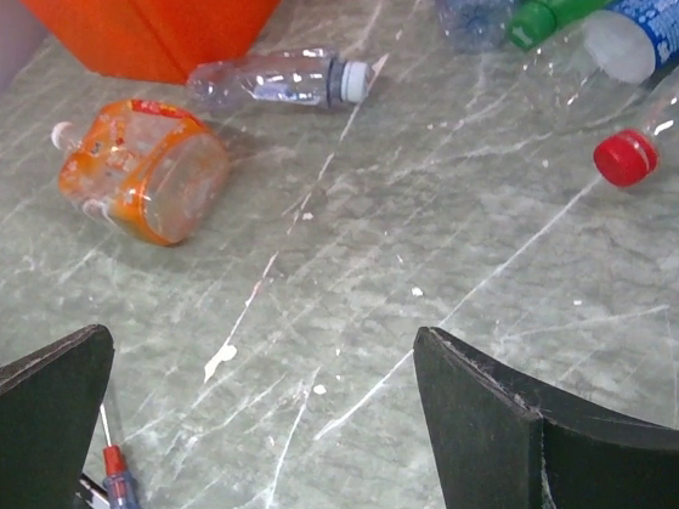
Input: How far is it from the fingertips to the blue-capped bottle at (589, 67)?
a) 788 mm
b) 86 mm
c) 376 mm
d) 180 mm
Output: c
Input: how far r the fingers from the red cap at (626, 156)
a) 196 mm
b) 392 mm
c) 277 mm
d) 554 mm
Output: c
